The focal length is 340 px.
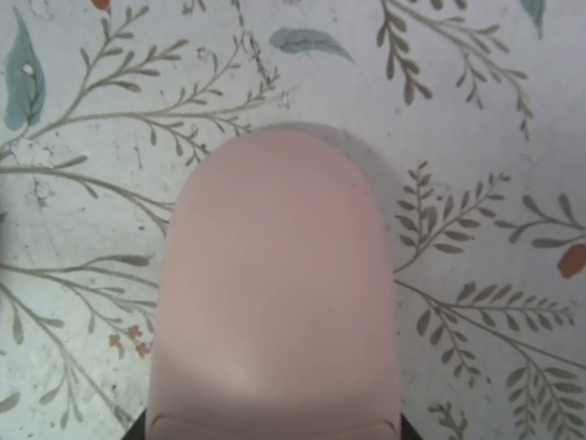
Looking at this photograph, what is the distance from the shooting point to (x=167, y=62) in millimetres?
99

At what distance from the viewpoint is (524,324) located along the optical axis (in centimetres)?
10.5

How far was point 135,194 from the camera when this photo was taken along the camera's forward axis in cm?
9.7

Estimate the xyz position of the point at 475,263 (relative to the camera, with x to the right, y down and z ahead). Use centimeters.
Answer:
(5.4, 1.3, 10.4)

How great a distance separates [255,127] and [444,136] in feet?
0.19

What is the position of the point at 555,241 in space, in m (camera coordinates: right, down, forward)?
(0.079, 0.006, 0.106)

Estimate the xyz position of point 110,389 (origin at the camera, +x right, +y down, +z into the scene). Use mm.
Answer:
(-56, 48, 96)

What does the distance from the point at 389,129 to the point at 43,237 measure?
0.11m

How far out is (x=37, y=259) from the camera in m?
0.09

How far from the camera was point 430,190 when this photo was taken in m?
0.10

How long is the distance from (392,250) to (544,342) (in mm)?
54

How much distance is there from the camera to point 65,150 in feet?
0.31

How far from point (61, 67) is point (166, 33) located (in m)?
0.03

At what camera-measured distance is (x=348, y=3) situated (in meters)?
0.10

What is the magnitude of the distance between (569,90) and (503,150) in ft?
0.08

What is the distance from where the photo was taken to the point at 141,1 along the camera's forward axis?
99mm

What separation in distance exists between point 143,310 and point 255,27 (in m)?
0.09

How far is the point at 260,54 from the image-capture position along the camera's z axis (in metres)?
0.10
